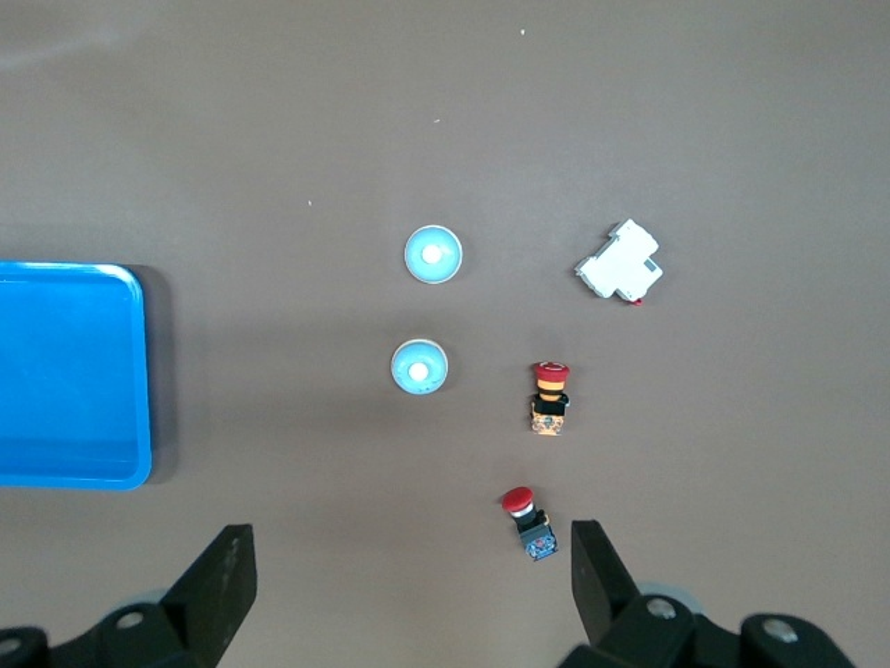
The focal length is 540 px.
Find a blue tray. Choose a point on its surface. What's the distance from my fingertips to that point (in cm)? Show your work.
Where the fingertips would meet: pixel (412, 532), depth ≈ 16.4 cm
Blue tray: pixel (73, 319), depth ≈ 62.8 cm
Ahead = object depth − fingertip depth = 62.8 − 16.4 = 46.4 cm
Right of the fingertips ≈ -43.1 cm
Down from the fingertips ≈ -8.0 cm
Straight-line distance = √(ahead² + right² + down²) = √(46.4² + (-43.1)² + (-8.0)²) = 63.8 cm
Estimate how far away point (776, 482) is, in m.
0.62
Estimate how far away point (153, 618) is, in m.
0.10
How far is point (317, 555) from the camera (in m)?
0.66
